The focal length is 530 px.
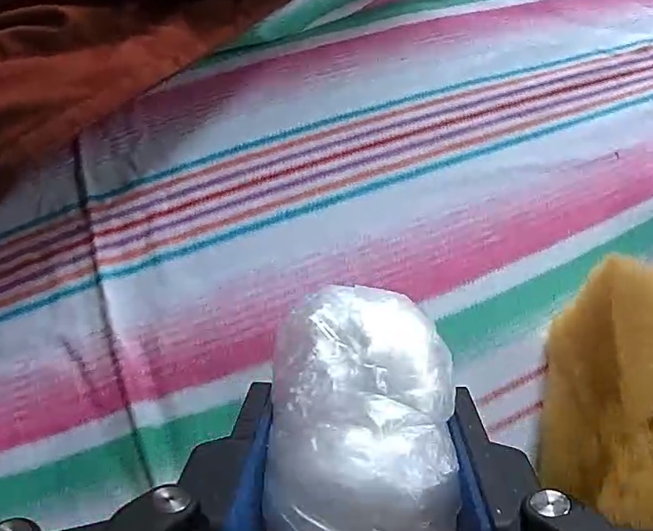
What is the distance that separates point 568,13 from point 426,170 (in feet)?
0.430

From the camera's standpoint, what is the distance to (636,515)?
8.5 centimetres

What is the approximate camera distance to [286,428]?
0.324 ft

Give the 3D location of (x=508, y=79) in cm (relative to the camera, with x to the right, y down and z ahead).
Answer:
(7.0, -7.3, 18.9)

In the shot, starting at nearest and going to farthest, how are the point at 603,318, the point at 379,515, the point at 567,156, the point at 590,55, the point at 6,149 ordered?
the point at 379,515 → the point at 603,318 → the point at 6,149 → the point at 567,156 → the point at 590,55

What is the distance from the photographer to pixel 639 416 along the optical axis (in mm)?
92

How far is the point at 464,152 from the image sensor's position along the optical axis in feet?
0.557

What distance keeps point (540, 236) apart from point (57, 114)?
0.504 ft

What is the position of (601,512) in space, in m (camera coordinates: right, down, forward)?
(0.055, 0.050, 0.088)

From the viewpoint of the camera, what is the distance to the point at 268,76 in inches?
7.39

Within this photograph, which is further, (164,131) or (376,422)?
(164,131)

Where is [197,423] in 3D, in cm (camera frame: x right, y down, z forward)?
(-3.3, 3.9, 12.6)

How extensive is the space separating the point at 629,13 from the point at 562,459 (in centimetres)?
23.0

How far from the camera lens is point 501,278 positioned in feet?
0.482

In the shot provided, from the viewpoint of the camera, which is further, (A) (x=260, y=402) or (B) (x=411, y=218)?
(B) (x=411, y=218)

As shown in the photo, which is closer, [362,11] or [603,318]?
[603,318]

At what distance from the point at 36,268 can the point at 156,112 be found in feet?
0.230

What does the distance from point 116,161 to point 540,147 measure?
14.7cm

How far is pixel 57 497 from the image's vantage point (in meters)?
0.115

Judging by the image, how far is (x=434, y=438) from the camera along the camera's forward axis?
9.4cm

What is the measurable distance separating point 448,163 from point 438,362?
0.083m

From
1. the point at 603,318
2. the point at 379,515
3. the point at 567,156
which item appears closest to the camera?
the point at 379,515

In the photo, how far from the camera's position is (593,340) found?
109 mm
